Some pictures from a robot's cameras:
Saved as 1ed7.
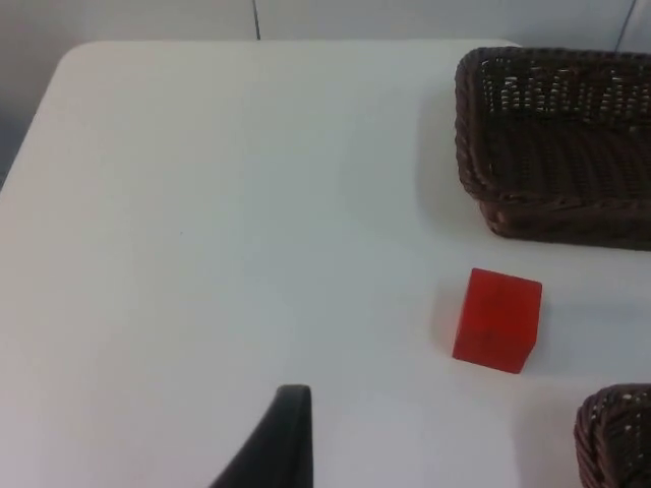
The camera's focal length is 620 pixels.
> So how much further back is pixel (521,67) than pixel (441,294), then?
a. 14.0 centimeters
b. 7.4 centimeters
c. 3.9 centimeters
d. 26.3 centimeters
b.
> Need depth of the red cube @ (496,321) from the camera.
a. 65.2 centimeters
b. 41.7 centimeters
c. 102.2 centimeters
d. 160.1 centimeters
b.
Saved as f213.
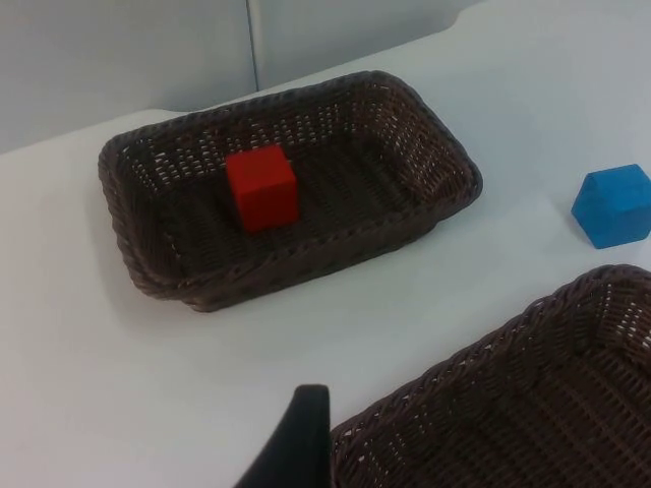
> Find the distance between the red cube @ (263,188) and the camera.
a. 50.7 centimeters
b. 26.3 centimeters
a.
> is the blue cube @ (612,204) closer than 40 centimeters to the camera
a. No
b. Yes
a.
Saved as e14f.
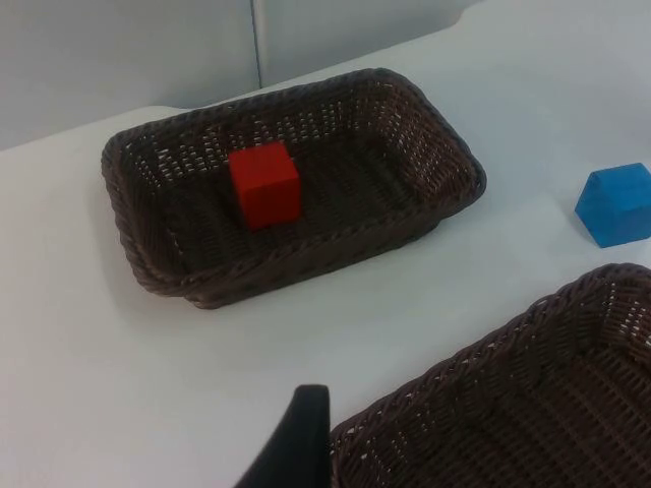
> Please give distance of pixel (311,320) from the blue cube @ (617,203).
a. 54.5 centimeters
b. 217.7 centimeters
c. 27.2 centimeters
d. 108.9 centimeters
c.
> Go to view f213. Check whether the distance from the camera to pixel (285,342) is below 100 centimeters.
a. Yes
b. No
a.
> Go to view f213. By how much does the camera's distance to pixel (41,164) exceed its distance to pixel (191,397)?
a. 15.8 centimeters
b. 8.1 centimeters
a.
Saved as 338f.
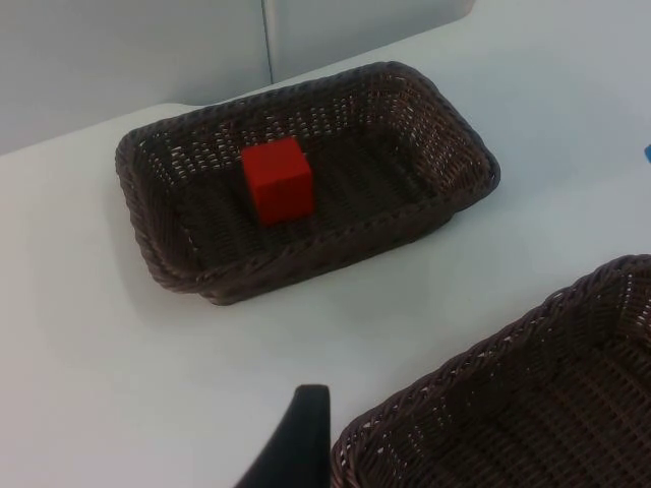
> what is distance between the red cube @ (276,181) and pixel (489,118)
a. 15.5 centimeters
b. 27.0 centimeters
b.
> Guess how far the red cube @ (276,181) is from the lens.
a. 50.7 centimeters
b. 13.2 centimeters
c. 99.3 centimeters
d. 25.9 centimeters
a.
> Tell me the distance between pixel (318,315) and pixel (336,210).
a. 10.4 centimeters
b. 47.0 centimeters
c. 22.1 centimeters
a.
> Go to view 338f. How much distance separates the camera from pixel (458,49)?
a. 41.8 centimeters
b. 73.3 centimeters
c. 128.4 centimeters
b.
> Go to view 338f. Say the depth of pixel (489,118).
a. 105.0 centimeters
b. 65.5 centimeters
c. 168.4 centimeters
b.
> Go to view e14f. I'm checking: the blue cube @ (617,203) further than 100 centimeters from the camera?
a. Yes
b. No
b.
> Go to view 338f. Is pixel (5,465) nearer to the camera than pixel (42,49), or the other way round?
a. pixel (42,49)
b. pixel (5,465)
b.
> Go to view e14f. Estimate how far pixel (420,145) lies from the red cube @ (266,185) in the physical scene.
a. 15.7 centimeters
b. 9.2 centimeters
a.
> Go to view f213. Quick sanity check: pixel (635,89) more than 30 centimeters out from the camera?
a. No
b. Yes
b.
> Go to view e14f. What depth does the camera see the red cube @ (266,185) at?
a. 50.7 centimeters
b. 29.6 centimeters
a.
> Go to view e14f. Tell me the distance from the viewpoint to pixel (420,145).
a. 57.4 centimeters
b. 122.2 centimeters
a.
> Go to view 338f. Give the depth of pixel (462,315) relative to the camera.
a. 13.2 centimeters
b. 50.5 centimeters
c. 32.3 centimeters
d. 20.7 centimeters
b.
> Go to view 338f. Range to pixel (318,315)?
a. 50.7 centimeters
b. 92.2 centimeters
a.
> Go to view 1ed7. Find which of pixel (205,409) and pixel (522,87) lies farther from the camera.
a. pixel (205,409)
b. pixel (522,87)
b.
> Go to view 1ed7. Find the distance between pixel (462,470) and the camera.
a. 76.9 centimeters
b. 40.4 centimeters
b.
